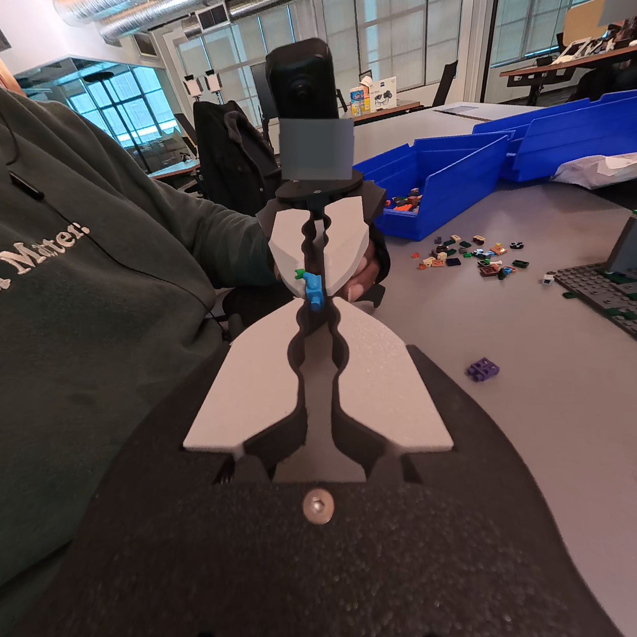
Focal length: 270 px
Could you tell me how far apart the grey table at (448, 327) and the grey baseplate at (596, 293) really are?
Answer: 15.1 cm
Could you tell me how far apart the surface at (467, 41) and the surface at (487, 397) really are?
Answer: 742.3 cm
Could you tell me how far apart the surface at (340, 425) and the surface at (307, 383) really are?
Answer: 20.0 cm
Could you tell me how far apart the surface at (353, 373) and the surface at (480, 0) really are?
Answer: 728.8 cm
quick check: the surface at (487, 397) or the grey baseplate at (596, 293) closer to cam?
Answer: the surface at (487, 397)
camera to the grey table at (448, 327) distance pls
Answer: 28.7 cm
